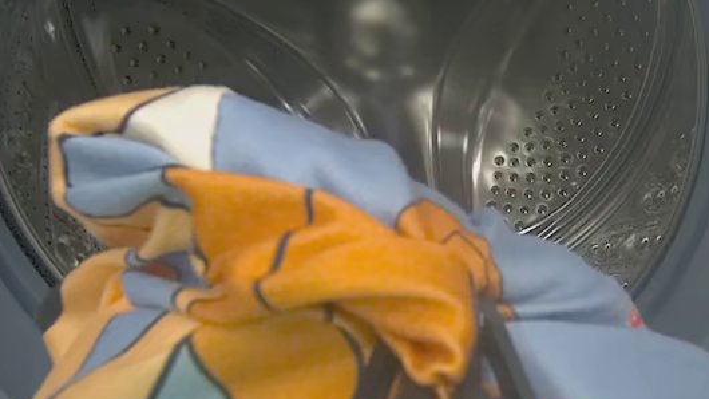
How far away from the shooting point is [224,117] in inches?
4.15

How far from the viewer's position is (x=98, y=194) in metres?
0.110

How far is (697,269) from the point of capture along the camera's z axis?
0.230 m

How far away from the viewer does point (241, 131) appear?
104mm

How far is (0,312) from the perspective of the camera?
261 mm

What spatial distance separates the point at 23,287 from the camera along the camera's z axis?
27.8cm

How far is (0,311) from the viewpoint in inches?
10.29

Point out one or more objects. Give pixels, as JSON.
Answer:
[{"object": "clothes", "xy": [245, 307]}, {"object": "steel drum", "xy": [355, 0]}]
